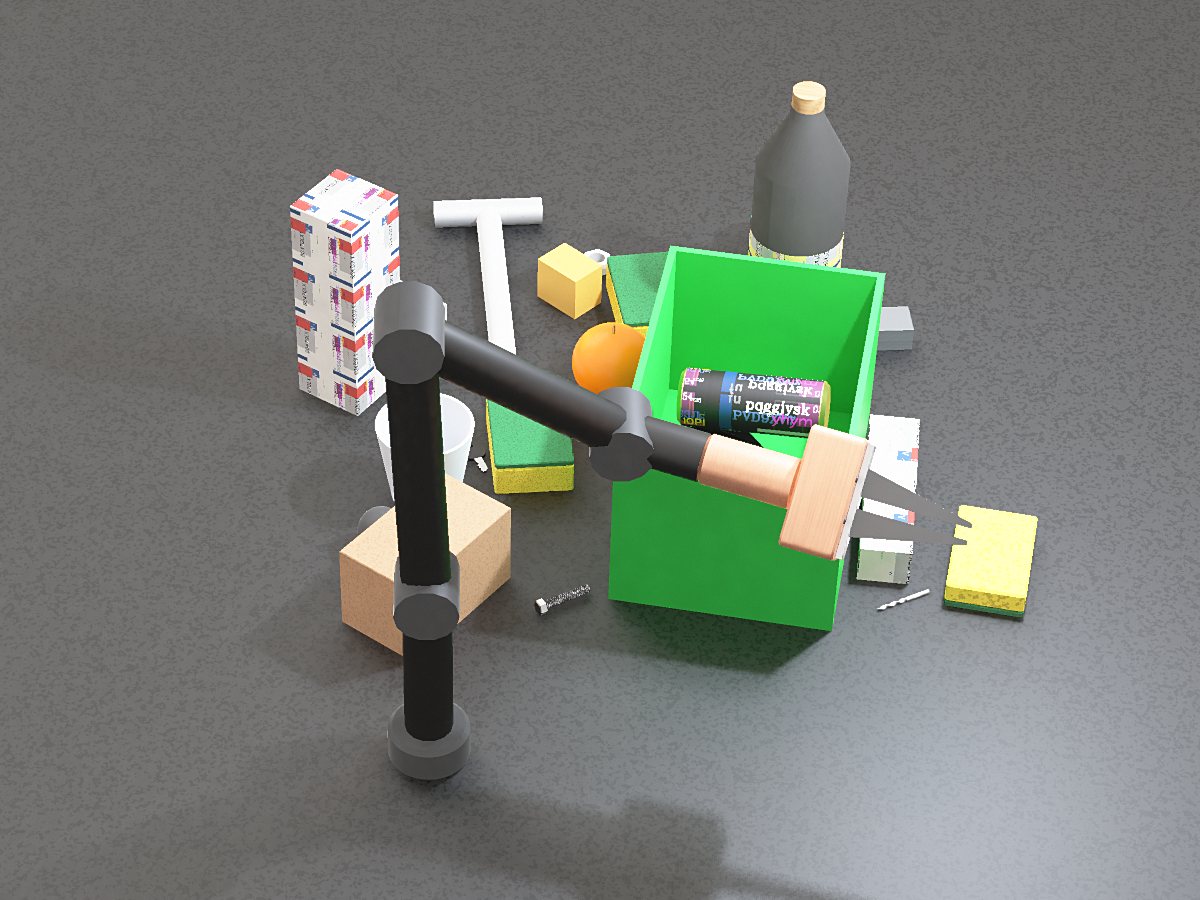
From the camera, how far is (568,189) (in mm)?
3125

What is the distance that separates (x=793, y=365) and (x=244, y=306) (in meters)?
0.553

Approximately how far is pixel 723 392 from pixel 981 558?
0.274m

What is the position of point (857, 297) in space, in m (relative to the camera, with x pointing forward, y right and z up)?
(2.770, 0.238, 0.141)

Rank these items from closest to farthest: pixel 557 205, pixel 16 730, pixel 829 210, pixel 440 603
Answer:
pixel 440 603 < pixel 16 730 < pixel 829 210 < pixel 557 205

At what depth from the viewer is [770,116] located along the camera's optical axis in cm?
323.4

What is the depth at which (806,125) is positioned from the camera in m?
2.730

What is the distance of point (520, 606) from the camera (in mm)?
2657

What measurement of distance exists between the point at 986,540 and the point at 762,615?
0.220m

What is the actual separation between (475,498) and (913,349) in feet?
1.760

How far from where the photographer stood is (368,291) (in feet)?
9.083

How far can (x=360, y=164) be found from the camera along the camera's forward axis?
314.9 centimetres

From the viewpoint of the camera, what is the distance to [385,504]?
2753mm

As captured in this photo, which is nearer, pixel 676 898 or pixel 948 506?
pixel 676 898

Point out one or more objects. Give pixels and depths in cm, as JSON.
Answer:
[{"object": "can", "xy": [752, 402], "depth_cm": 268.5}, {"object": "bolt", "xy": [559, 599], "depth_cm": 265.2}]

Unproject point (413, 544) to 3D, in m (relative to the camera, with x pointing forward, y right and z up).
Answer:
(2.338, -0.145, -0.074)

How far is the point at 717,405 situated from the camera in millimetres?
2691
